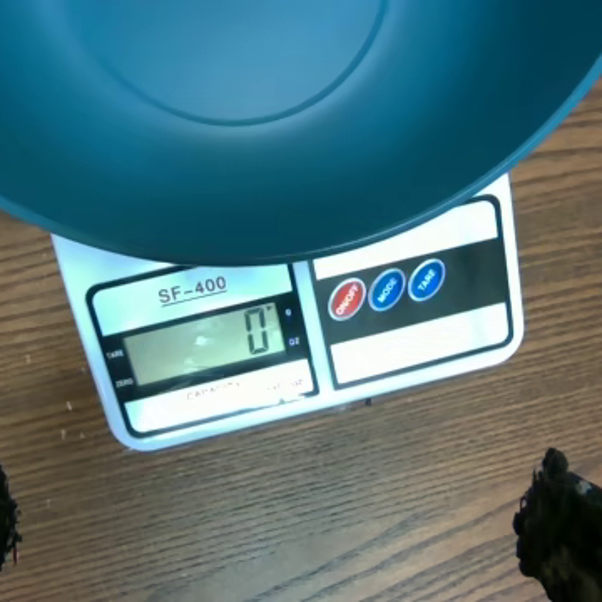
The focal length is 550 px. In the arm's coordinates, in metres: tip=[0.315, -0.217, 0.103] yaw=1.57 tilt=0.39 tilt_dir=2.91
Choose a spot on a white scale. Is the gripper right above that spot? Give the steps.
White scale: pixel (231, 348)
Spot straight below the gripper: (252, 379)
Offset right in the image ≈ -0.007 m
Offset up in the image ≈ 0.011 m
Image right, in the arm's axes = (cos(yaw), sin(yaw)) = (cos(1.57), sin(1.57)) = (0.001, 1.000)
Image up, in the arm's axes = (-sin(yaw), cos(yaw)) = (-1.000, 0.001)
Move = offset right × image right + offset up × image up = -0.007 × (0.001, 1.000) + 0.011 × (-1.000, 0.001) = (-0.011, -0.007) m
Goal = tip + move = (0.315, -0.217) + (-0.011, -0.007) = (0.304, -0.224) m
Length of the move = √((-0.011)² + (-0.007)²) = 0.013 m
Lined up (within 0.02 m)? 0.013 < 0.02, so yes
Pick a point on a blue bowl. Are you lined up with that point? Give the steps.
Blue bowl: pixel (216, 132)
Spot straight below the gripper: (252, 379)
Offset right in the image ≈ -0.012 m
Offset up in the image ≈ 0.082 m
Image right, in the arm's axes = (cos(yaw), sin(yaw)) = (cos(1.57), sin(1.57)) = (0.001, 1.000)
Image up, in the arm's axes = (-sin(yaw), cos(yaw)) = (-1.000, 0.001)
Move = offset right × image right + offset up × image up = -0.012 × (0.001, 1.000) + 0.082 × (-1.000, 0.001) = (-0.082, -0.012) m
Goal = tip + move = (0.315, -0.217) + (-0.082, -0.012) = (0.233, -0.229) m
Length of the move = √((-0.082)² + (-0.012)²) = 0.083 m
Lined up (within 0.02 m)? 0.083 ≥ 0.02, so no
